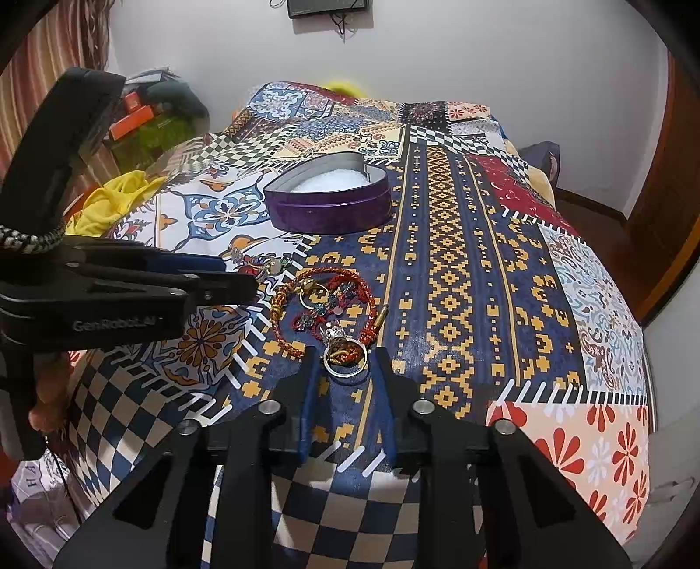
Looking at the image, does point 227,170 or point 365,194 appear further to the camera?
point 227,170

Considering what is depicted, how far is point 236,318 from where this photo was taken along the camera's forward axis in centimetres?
15.3

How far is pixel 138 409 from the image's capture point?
101mm

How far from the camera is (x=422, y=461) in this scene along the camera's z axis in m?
0.064

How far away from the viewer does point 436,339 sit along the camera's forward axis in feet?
0.421

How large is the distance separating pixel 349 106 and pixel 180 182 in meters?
0.592

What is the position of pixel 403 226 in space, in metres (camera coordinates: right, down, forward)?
(0.047, -0.047, 0.195)

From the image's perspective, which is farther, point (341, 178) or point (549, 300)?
point (341, 178)

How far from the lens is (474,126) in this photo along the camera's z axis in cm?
53.9

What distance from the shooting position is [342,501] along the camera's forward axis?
3.15 inches

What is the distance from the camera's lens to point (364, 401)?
0.371ft

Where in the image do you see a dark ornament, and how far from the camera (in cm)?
(343, 356), 12.8 cm

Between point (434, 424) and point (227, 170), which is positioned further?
point (227, 170)

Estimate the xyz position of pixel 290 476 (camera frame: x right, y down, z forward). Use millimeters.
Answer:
(-20, 75, 89)

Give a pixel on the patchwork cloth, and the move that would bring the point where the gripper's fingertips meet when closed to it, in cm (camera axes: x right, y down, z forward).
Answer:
(481, 261), offset (8.9, -5.4, 2.8)

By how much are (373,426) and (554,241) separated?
20.8cm

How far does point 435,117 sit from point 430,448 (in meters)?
0.768

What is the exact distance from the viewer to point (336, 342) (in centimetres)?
13.0

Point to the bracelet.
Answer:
(324,302)

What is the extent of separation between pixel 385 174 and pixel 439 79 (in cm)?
134.8
